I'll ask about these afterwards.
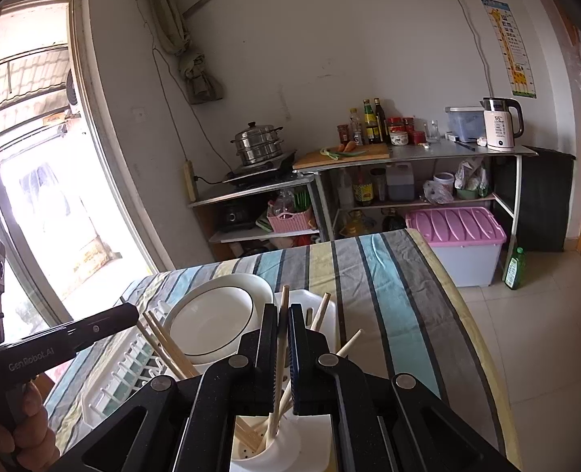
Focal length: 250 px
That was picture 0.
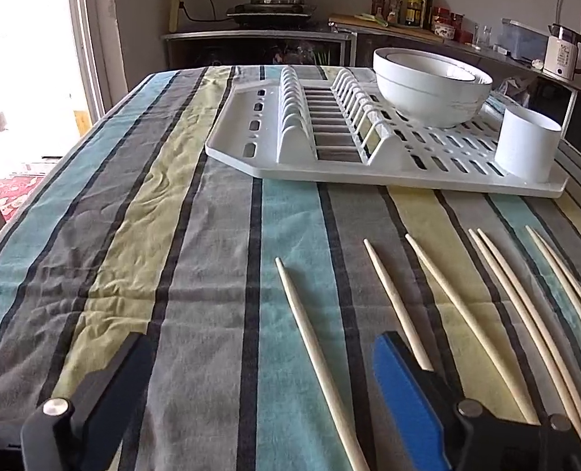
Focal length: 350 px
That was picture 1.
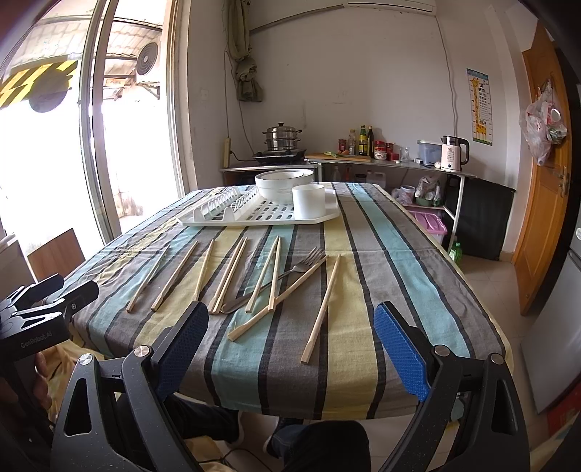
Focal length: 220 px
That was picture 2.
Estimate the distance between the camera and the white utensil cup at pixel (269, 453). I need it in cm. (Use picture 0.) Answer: About 13.1 cm.
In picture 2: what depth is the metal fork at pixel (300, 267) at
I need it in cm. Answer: About 31.6 cm.
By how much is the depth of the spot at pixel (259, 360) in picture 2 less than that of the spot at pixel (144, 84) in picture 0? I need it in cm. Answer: 82.0 cm.
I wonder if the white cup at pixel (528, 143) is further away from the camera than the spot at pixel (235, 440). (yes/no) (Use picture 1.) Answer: Yes.
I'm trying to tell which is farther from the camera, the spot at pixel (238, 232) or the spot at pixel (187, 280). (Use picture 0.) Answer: The spot at pixel (238, 232).
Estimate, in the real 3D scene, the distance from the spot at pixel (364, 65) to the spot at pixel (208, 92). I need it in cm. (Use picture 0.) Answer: About 97.8 cm.
